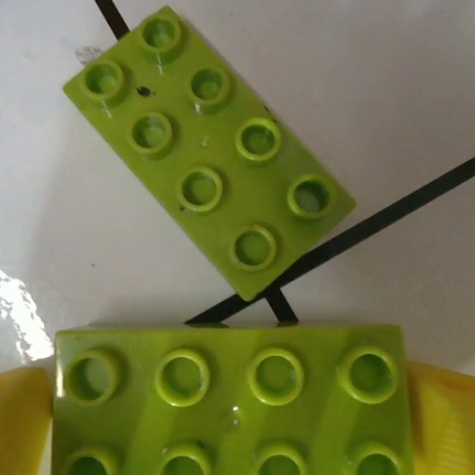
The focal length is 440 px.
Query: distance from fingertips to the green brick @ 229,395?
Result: 1.9 cm.
